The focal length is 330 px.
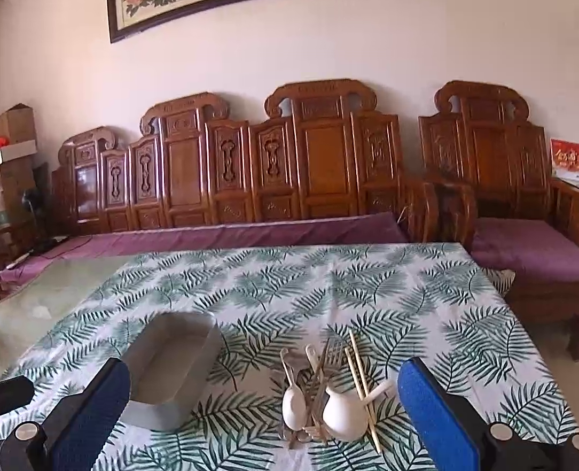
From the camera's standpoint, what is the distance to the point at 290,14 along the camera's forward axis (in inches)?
53.84

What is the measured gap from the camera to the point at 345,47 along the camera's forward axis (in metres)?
1.383

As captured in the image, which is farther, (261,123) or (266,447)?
(261,123)

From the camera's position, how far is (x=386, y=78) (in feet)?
4.586

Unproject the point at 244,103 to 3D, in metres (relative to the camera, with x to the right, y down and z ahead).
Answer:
(-0.211, -0.663, 1.544)

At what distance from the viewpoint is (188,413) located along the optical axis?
0.371 meters

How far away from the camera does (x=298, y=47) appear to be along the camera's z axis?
1419 millimetres

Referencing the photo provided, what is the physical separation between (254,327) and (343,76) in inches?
51.52

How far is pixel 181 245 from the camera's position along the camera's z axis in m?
1.355

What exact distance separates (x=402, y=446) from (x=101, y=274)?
888mm

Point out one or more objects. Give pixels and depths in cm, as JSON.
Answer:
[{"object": "carved wooden bench", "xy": [267, 177], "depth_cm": 153.8}]

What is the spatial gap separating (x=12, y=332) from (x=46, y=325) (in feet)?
0.372

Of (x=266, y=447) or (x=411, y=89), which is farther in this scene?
(x=411, y=89)

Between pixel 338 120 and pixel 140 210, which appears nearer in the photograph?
pixel 338 120

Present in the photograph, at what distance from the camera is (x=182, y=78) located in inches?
60.69

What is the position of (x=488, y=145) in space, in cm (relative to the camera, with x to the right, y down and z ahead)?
(94.8, -44.9, 131.8)

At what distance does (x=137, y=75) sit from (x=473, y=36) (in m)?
1.793

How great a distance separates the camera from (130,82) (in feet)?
5.182
